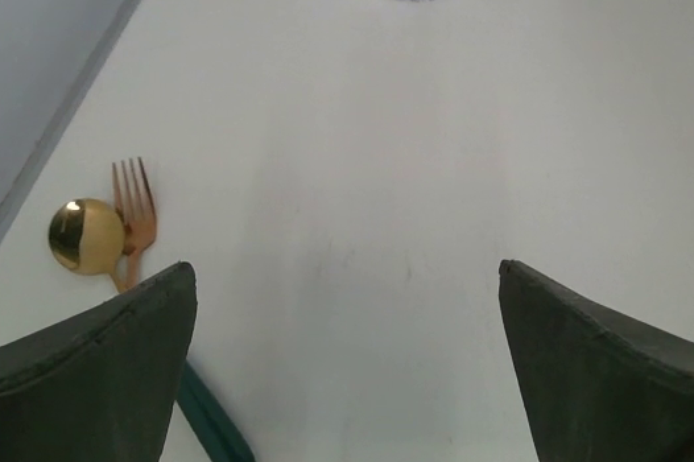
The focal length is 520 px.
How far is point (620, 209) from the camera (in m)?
0.28
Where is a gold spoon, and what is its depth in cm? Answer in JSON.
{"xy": [87, 229], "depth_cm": 27.7}
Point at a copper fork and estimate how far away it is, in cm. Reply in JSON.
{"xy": [136, 209], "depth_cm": 31.2}
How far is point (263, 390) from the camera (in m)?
0.24
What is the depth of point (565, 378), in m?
0.10
